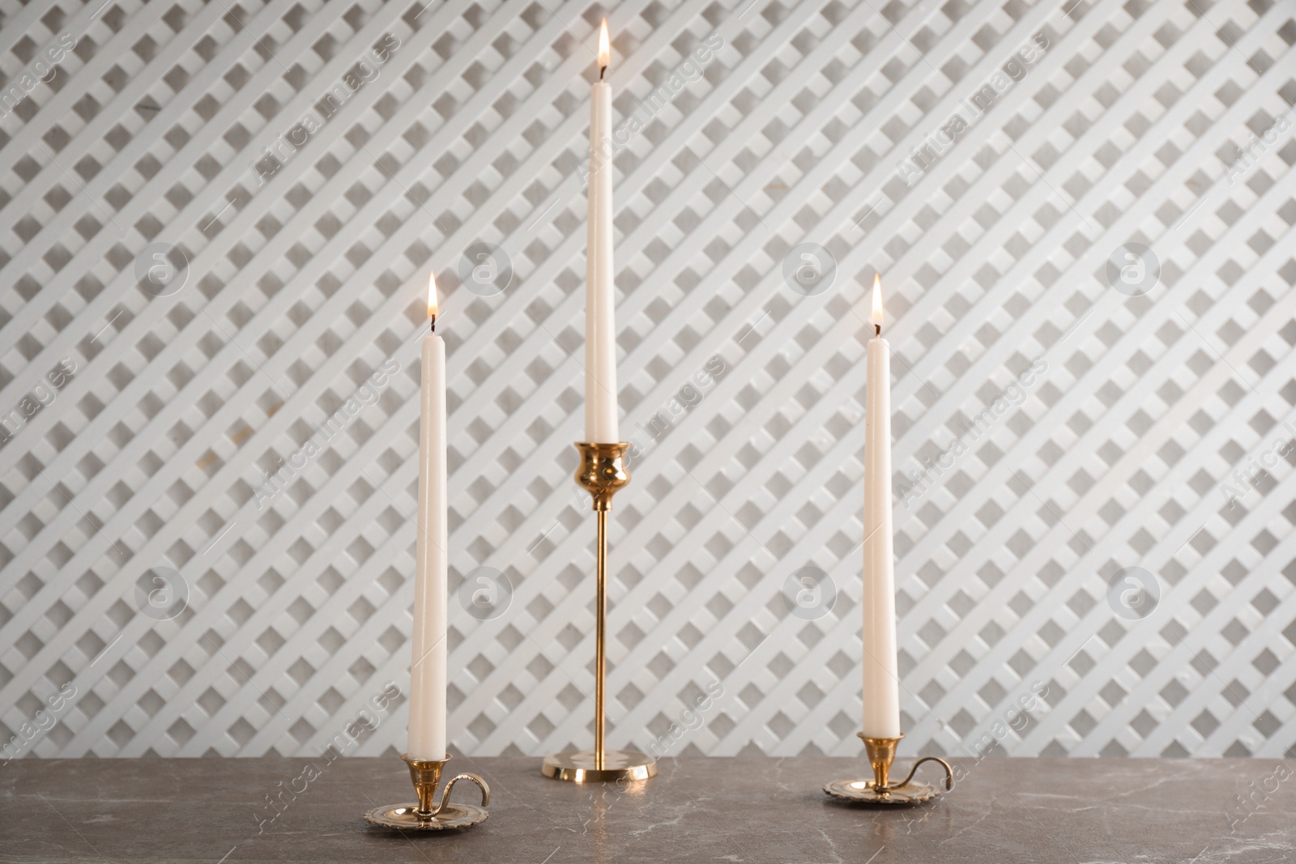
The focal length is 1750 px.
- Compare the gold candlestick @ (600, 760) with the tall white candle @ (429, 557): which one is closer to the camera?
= tall white candle
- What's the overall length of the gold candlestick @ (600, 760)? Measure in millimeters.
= 215
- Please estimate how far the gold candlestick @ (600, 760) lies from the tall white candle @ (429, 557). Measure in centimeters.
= 23.1
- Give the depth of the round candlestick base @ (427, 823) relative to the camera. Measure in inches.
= 38.8
